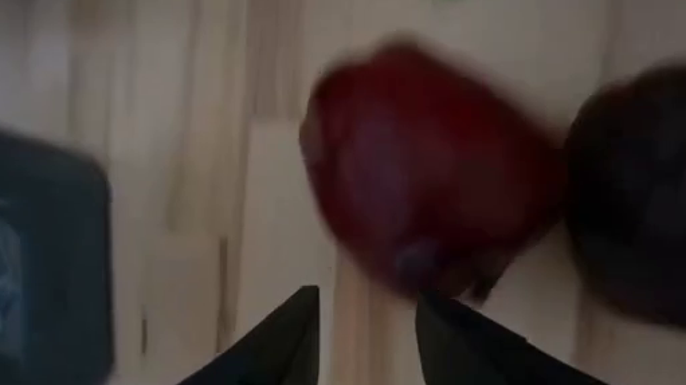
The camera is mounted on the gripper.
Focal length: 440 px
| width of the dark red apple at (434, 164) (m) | 0.081 |
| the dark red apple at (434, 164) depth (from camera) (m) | 0.122 |
